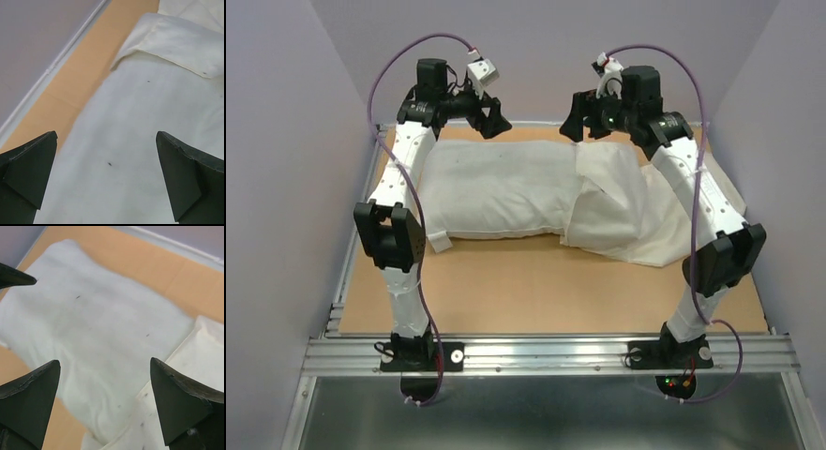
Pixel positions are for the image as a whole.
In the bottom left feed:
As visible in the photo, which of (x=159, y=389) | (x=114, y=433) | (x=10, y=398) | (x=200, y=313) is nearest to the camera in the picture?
(x=10, y=398)

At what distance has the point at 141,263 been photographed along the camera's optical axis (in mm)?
517

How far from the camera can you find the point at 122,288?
14.02 inches

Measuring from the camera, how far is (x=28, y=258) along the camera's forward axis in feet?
2.146

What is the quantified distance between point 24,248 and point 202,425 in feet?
2.618

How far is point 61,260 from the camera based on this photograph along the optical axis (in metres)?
0.414

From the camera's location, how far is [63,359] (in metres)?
0.340

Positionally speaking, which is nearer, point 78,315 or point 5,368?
point 78,315

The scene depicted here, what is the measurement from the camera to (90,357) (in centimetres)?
32.2

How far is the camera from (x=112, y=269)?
1.769 ft

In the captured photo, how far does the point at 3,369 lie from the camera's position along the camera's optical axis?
0.565 meters

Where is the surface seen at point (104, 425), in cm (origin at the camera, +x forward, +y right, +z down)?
(28.8, -1.2, 13.8)

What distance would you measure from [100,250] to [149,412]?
491mm

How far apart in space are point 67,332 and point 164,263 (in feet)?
1.087

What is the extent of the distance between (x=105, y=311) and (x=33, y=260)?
46.2 cm

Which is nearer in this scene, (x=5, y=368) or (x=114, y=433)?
(x=114, y=433)

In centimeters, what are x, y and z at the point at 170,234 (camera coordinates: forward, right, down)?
(49.8, 15.9, -28.0)
